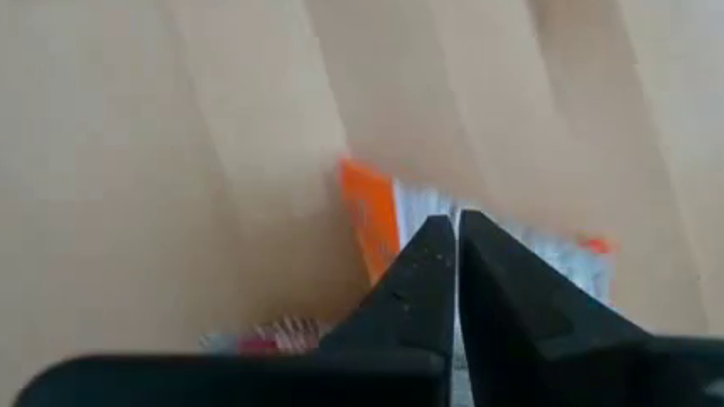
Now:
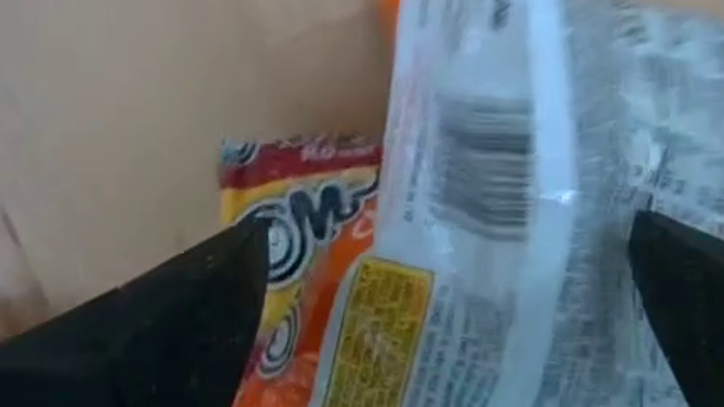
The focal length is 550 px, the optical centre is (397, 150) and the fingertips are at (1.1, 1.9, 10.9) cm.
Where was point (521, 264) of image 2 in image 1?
out of view
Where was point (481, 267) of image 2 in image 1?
out of view
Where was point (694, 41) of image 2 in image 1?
[576, 257]
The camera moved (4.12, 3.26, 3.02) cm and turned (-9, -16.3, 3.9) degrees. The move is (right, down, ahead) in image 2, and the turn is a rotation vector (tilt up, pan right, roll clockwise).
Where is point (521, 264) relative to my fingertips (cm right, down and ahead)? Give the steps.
Match in image 1: out of view, so can't triangulate
Depth by eye ≈ 10.4 cm
Right of the camera = (x − centre x) × depth / focal length = (521 − 397) × 10.4 / 550 = 2.3 cm
Down from the camera = (y − centre y) × depth / focal length = (264 − 150) × 10.4 / 550 = 2.2 cm
From the fingertips = (right, down, depth) − fingertips = (2.3, 2.2, 10.4) − (1.1, 1.9, 10.9) = (1.2, 0.3, -0.5) cm
Between the fingers? yes
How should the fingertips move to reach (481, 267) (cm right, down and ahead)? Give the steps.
Match in image 1: out of view, so can't triangulate
Depth by eye ≈ 10.4 cm
Right of the camera = (x − centre x) × depth / focal length = (481 − 397) × 10.4 / 550 = 1.6 cm
Down from the camera = (y − centre y) × depth / focal length = (267 − 150) × 10.4 / 550 = 2.2 cm
From the fingertips = (right, down, depth) − fingertips = (1.6, 2.2, 10.4) − (1.1, 1.9, 10.9) = (0.5, 0.3, -0.5) cm
Between the fingers? yes
